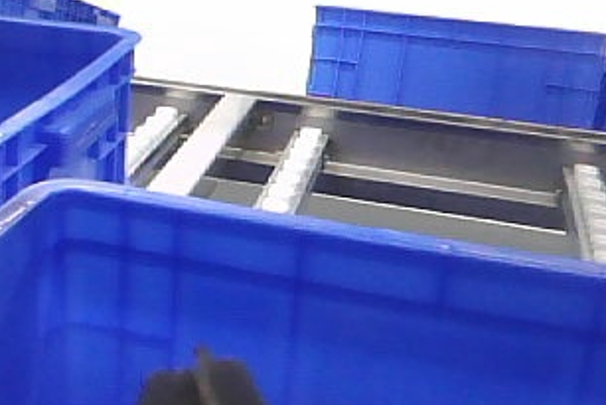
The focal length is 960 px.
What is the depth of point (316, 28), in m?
1.298
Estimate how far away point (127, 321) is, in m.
0.506
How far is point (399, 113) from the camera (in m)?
1.086
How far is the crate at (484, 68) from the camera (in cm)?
120.7
